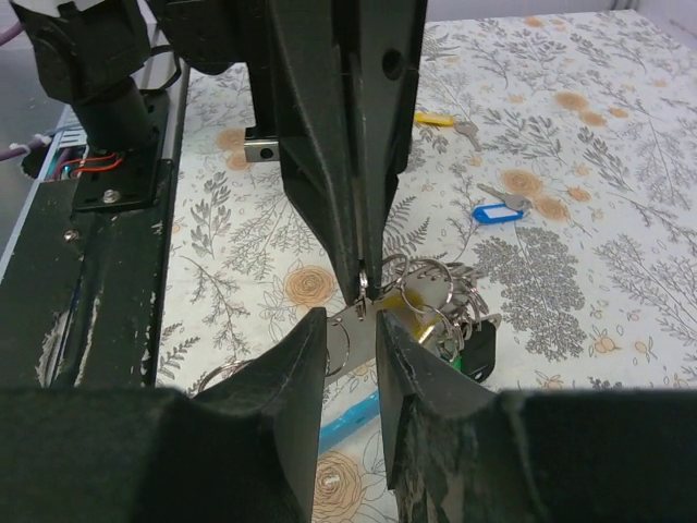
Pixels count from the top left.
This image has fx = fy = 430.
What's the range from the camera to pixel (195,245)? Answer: 36 cm from the camera.
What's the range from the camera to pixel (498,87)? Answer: 53 cm from the camera.
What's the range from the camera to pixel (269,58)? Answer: 16 cm from the camera.
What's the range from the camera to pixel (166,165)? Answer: 43 cm from the camera.
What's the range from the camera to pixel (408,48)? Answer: 14 cm from the camera.
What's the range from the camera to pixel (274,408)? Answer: 7 cm from the camera.
